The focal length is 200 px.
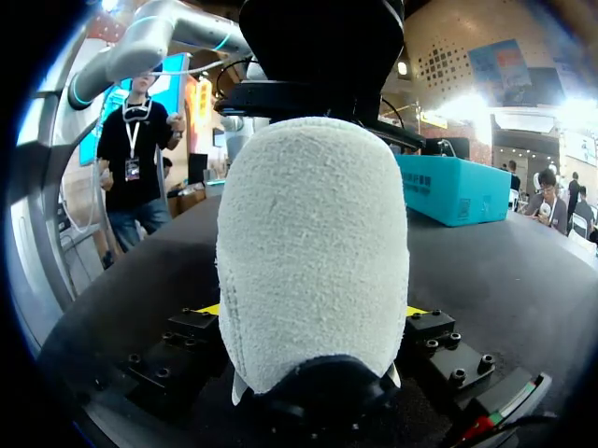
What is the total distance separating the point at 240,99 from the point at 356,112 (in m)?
0.069

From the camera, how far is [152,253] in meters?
0.253

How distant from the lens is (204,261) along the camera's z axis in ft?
0.775

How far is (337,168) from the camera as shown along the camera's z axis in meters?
0.048

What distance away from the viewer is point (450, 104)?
3615 millimetres

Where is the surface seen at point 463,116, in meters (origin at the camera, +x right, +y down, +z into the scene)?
(4.052, -3.042, 3.413)

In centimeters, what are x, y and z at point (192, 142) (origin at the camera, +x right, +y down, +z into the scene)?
(-279.4, -202.8, 361.0)

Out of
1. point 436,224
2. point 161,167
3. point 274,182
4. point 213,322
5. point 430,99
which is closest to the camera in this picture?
point 274,182

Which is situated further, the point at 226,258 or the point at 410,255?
the point at 410,255

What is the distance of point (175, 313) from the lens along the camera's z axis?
0.139 m

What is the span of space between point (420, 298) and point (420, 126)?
21.399 ft

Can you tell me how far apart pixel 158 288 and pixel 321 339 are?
22.5 centimetres

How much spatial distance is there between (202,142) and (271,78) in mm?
5012

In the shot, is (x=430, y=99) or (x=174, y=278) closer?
(x=174, y=278)

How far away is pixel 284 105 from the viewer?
0.094 meters

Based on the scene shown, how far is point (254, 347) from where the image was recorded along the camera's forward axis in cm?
4.5

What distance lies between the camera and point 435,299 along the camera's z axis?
0.505 ft

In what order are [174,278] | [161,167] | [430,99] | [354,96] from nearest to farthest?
[354,96] → [174,278] → [161,167] → [430,99]

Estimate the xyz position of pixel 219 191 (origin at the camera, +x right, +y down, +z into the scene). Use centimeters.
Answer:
(-64.3, -26.1, 123.1)

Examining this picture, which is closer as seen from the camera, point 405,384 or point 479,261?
point 405,384

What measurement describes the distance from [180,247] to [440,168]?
1.710 feet

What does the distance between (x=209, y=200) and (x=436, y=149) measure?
6.443 metres

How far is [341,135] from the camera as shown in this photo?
0.049 metres
